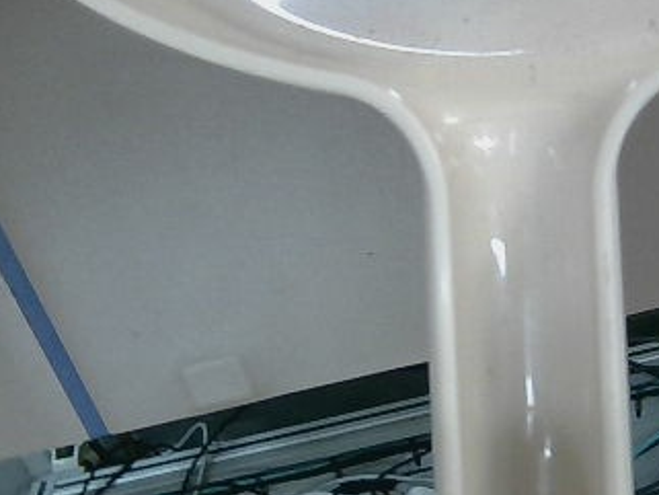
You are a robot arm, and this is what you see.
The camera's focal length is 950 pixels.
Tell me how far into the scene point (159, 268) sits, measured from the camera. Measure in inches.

19.3

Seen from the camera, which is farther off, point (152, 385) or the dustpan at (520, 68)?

point (152, 385)

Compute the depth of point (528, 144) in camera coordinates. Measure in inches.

5.9

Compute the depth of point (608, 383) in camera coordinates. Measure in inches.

5.2

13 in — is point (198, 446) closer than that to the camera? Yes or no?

No.

